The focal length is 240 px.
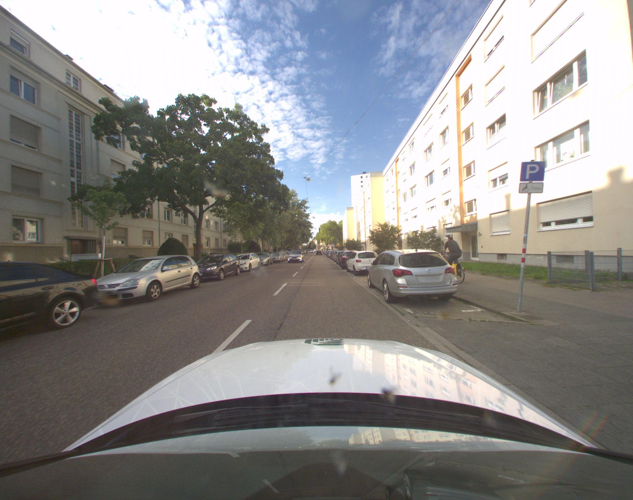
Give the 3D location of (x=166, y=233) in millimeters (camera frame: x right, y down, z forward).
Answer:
(-18872, -1862, 28863)

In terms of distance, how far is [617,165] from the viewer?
837cm

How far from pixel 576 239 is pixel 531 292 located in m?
5.54

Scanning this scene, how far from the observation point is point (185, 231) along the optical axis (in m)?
32.8

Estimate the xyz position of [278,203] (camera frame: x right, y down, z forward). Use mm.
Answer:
(-3471, -3690, 19423)

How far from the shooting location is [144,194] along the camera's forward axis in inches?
655

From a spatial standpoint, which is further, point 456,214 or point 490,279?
point 456,214

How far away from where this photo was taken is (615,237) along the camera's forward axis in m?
8.52

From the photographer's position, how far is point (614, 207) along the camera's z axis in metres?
8.50

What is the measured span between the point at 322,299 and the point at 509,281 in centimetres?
742

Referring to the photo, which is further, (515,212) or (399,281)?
(515,212)

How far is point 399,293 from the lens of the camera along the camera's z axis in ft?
19.8

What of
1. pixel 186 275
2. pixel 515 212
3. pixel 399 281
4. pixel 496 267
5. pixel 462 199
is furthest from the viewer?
pixel 462 199

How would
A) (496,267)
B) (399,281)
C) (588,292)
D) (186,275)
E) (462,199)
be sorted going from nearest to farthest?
(399,281)
(588,292)
(186,275)
(496,267)
(462,199)

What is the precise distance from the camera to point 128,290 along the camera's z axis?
6.88 metres

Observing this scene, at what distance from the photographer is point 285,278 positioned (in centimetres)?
1256

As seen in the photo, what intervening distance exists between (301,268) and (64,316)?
1557cm

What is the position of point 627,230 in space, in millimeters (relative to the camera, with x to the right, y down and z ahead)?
(10571, -613, 8154)

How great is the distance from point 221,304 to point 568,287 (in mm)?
10430

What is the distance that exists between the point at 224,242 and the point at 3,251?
33.1 meters

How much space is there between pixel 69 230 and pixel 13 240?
3442 millimetres

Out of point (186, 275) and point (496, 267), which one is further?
point (496, 267)

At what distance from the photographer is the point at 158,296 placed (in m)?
7.66
